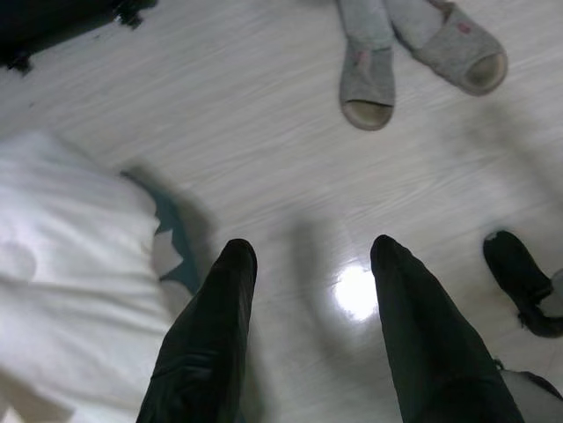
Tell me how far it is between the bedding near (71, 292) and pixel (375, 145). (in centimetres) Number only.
55.8
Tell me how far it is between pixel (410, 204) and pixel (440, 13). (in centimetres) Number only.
35.7
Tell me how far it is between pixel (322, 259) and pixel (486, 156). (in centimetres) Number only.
35.3
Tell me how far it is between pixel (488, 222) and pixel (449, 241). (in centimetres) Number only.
7.6
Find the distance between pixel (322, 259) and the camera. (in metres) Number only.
0.672
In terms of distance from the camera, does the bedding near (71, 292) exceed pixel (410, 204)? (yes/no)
no
